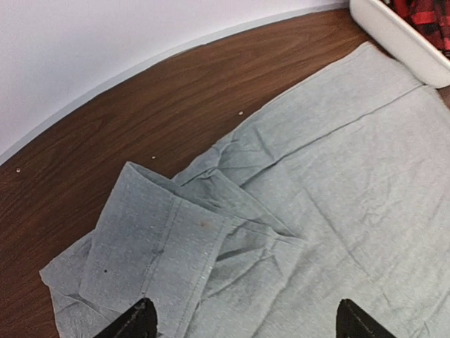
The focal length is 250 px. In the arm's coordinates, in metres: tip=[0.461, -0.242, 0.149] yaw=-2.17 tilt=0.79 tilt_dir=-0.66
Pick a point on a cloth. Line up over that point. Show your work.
Cloth: at (342, 186)
Where the gripper would land: (237, 294)
Offset right in the image ~ 0.113 m
Offset up in the image ~ 0.108 m
Image right, in the arm's axes = (cos(yaw), sin(yaw)) = (cos(-2.17), sin(-2.17)) = (-0.564, -0.826)
Image up, in the arm's axes = (-sin(yaw), cos(yaw)) = (0.826, -0.564)
Move = offset right * image right + offset up * image up = 0.113 * (-0.564, -0.826) + 0.108 * (0.826, -0.564) = (0.025, -0.154) m
Goal = tip + move = (0.461, -0.242) + (0.025, -0.154) = (0.486, -0.396) m
Distance to move = sqrt(0.025**2 + (-0.154)**2) = 0.156 m
Already lined up (within 0.02 m)? 0.156 >= 0.02, so no
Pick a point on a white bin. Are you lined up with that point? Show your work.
White bin: at (381, 22)
Where the gripper would land: (237, 294)
Offset right in the image ~ 0.226 m
Offset up in the image ~ 0.377 m
Image right, in the arm's axes = (cos(yaw), sin(yaw)) = (cos(-2.17), sin(-2.17)) = (-0.564, -0.826)
Image up, in the arm's axes = (-sin(yaw), cos(yaw)) = (0.826, -0.564)
Move = offset right * image right + offset up * image up = 0.226 * (-0.564, -0.826) + 0.377 * (0.826, -0.564) = (0.184, -0.399) m
Goal = tip + move = (0.461, -0.242) + (0.184, -0.399) = (0.645, -0.641) m
Distance to move = sqrt(0.184**2 + (-0.399)**2) = 0.439 m
Lined up (within 0.02 m)? 0.439 >= 0.02, so no
